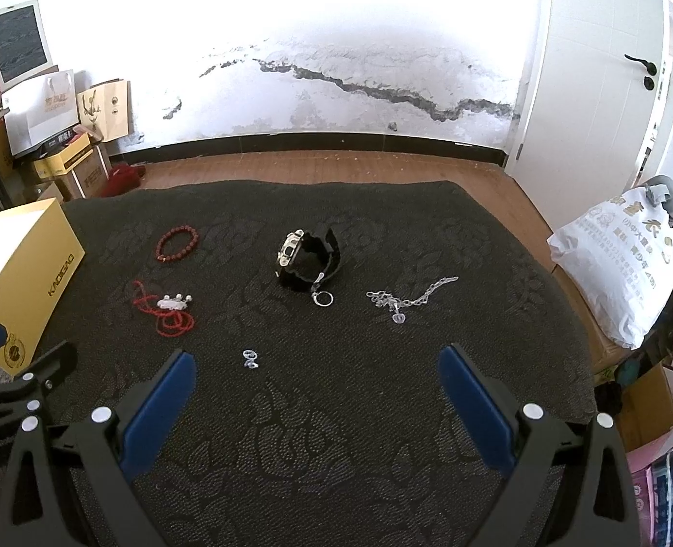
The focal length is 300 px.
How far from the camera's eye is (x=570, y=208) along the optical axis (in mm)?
1063

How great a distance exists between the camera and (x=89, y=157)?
1040 mm

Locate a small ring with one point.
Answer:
(323, 299)

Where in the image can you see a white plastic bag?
[623,260]

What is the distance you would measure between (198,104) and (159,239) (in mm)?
1348

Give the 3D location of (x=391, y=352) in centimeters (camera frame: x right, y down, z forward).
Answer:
(5.3, 7.5, 27.6)

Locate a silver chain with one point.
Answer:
(391, 303)

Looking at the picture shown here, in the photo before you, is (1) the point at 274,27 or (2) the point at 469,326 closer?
(2) the point at 469,326

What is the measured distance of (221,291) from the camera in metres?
0.315

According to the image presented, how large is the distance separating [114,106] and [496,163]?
2.298m

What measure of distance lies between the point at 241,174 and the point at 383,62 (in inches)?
36.85

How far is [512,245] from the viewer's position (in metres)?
0.398

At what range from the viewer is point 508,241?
402 millimetres

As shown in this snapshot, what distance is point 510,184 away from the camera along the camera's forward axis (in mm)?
1485

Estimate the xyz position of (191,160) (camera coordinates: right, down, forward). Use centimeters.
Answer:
(-82.7, -65.3, 148.4)

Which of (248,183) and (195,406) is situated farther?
(248,183)

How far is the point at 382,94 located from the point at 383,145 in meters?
0.300

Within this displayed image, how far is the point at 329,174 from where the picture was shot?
1.382 metres

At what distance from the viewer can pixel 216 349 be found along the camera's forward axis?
266 mm

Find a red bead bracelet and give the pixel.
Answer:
(177, 243)

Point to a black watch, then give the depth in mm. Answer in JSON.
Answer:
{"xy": [310, 255], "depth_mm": 357}

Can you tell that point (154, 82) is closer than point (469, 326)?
No

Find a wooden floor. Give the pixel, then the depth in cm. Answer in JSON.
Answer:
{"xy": [317, 168], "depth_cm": 142.4}
